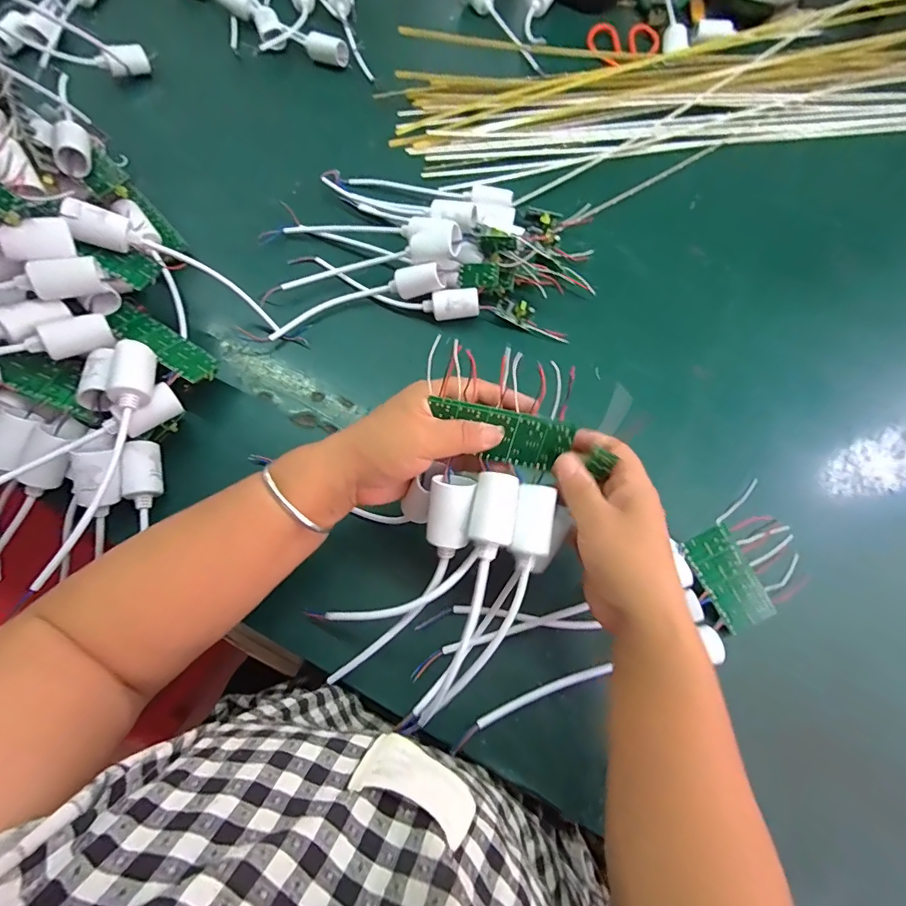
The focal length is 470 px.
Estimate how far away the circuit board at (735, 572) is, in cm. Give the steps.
Opposite edges: (699, 533), (755, 625)
Physical span ≈ 8.4 cm
Span in pixels = √((755 - 699)² + (625 - 533)²) = 108 px
Distance from the camera = focal length × physical span / span in pixels = 470 × 8.4 / 108 = 36.6 cm
